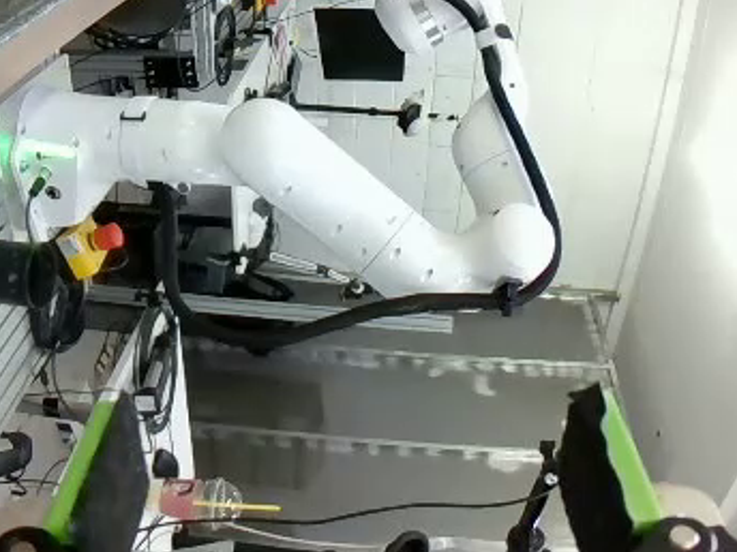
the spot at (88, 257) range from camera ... 1.1 m.
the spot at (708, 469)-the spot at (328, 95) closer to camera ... The spot at (708, 469).
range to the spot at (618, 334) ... 4.0 m.
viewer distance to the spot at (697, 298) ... 3.1 m.
